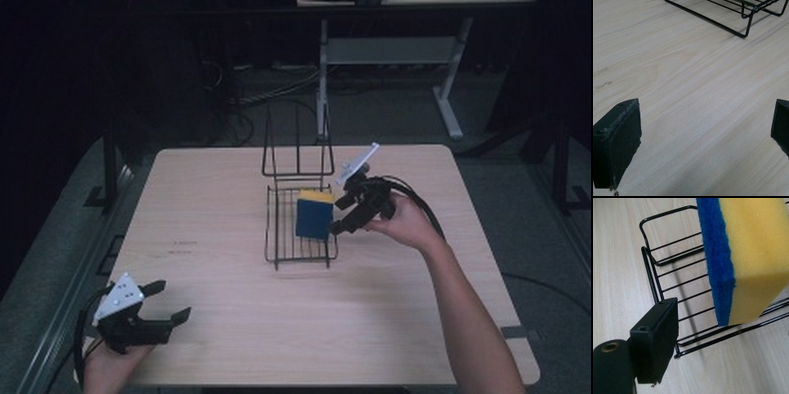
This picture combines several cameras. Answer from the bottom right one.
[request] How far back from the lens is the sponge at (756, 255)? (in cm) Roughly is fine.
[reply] Judging by eye, the sponge at (756, 255) is 6 cm from the camera.
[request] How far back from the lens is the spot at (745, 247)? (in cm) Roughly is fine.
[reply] Judging by eye, the spot at (745, 247) is 6 cm from the camera.
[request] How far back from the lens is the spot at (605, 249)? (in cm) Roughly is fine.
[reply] Judging by eye, the spot at (605, 249) is 27 cm from the camera.
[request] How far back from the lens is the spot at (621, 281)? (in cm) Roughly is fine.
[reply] Judging by eye, the spot at (621, 281) is 24 cm from the camera.
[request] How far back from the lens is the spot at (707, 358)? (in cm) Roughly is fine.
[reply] Judging by eye, the spot at (707, 358) is 19 cm from the camera.
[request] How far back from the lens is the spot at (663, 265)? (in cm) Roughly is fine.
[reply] Judging by eye, the spot at (663, 265) is 24 cm from the camera.
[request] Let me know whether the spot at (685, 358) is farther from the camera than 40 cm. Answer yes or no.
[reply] no
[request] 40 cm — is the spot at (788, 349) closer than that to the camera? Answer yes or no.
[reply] yes
